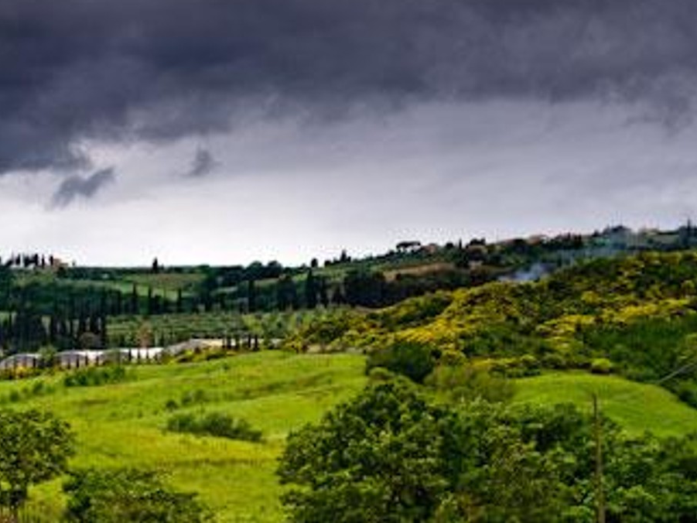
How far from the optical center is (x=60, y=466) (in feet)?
230

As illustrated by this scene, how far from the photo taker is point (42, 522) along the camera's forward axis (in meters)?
72.5

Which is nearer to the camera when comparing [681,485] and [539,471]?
[539,471]

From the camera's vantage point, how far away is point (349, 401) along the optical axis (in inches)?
2585

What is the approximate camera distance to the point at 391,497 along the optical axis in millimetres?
53362

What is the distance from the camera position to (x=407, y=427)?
2367 inches

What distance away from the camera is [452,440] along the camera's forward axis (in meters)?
62.3

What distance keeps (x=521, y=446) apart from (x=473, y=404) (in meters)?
10.7

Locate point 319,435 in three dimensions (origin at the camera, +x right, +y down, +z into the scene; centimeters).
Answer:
(-141, 835, 6177)

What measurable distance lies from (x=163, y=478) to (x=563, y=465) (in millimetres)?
21863

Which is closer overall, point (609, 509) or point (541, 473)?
point (541, 473)

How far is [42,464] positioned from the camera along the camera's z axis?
224 feet

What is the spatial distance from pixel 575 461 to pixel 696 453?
10416 mm

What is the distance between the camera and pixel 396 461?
54.1 m

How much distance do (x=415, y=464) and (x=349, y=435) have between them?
6978 mm

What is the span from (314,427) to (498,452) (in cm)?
1172

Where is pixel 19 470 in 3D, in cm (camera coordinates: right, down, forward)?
(-1737, 1106, 6774)

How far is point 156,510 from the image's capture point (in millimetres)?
51315

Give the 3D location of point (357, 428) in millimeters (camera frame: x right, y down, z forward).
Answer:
(433, 7835, 60418)

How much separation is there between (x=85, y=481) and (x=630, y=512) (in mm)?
31085

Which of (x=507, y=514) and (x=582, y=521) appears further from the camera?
(x=582, y=521)
